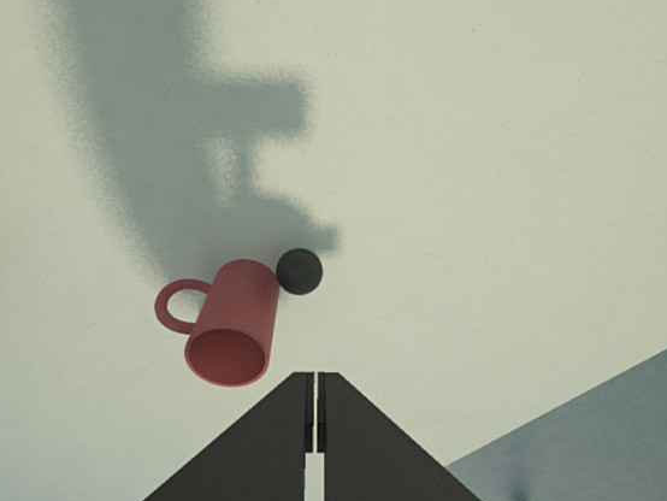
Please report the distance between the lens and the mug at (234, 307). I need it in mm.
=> 283
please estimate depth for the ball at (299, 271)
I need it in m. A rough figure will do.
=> 0.31
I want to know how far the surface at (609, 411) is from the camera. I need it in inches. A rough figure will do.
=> 58
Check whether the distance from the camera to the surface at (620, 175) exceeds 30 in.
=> No.
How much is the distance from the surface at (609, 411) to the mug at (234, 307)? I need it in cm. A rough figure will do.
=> 177
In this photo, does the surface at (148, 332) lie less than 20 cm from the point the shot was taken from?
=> No.
